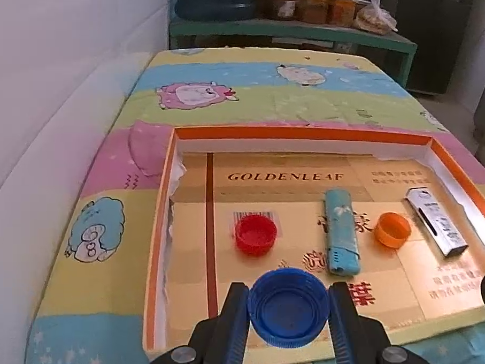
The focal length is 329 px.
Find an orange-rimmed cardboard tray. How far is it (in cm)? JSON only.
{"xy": [158, 218], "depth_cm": 22.0}
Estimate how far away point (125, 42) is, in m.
0.419
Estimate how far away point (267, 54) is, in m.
0.644
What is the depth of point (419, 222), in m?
0.292
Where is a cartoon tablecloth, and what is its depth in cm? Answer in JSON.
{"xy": [272, 90], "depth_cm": 49.2}
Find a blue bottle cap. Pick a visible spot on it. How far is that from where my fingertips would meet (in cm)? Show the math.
Where the fingertips would meet: pixel (288, 292), depth ≈ 13.1 cm
Blue bottle cap: pixel (288, 304), depth ≈ 12.5 cm
Forward = object depth − fingertip depth = 12.5 − 13.1 = -0.6 cm
Right of the fingertips ≈ 0.0 cm
Down from the fingertips ≈ 0.3 cm
Straight-line distance = √(forward² + right² + down²) = √((-0.6)² + 0.0² + 0.3²) = 0.7 cm
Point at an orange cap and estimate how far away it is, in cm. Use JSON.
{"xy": [393, 229], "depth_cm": 27.2}
